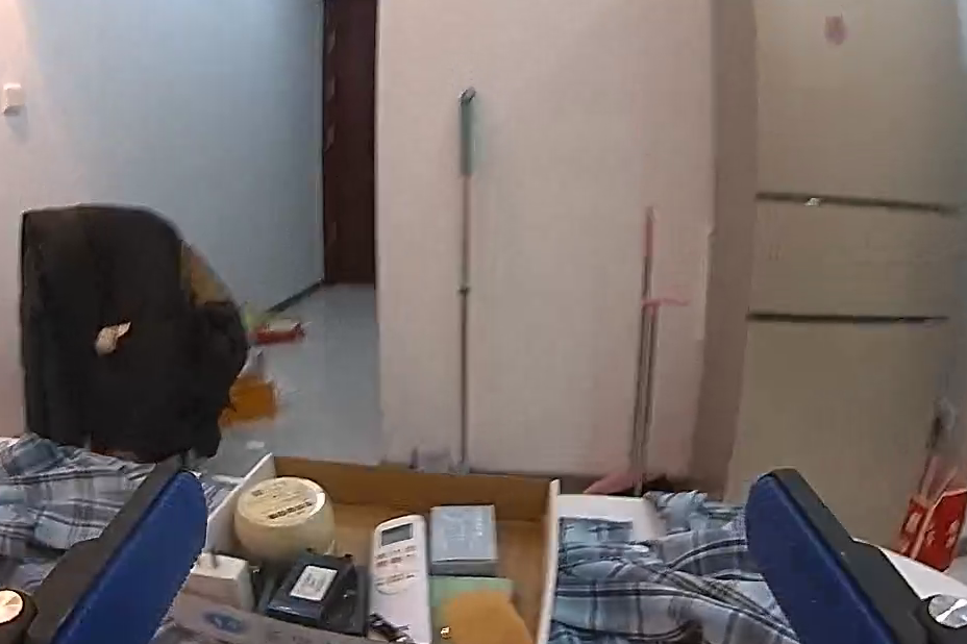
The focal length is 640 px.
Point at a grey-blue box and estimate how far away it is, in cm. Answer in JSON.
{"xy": [463, 539], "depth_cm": 43.3}
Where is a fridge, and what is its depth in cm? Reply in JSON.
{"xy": [838, 164], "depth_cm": 114.9}
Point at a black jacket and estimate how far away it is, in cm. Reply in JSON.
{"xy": [121, 341], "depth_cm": 142.9}
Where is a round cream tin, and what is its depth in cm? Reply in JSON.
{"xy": [279, 511], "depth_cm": 41.6}
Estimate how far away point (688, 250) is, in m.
1.71
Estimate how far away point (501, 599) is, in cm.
36.3
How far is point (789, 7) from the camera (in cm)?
110.3
